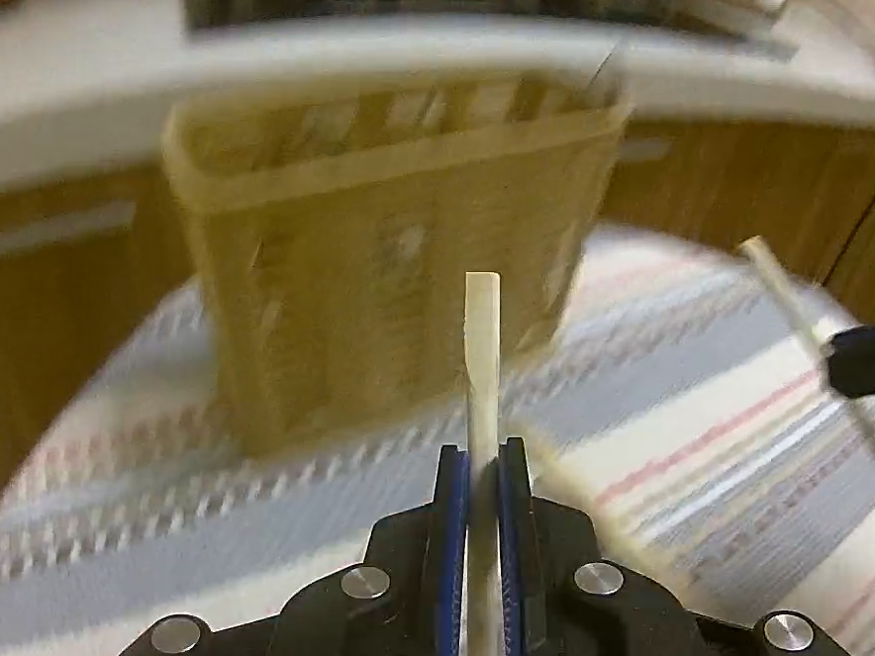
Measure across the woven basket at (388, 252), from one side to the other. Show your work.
True span ≈ 15.4 cm
Edges: (383, 77), (457, 394)
Span in pixels = √((457 - 383)² + (394 - 77)²) = 326 px
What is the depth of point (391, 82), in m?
0.252
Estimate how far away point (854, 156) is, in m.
0.776
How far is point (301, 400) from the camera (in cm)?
24.6
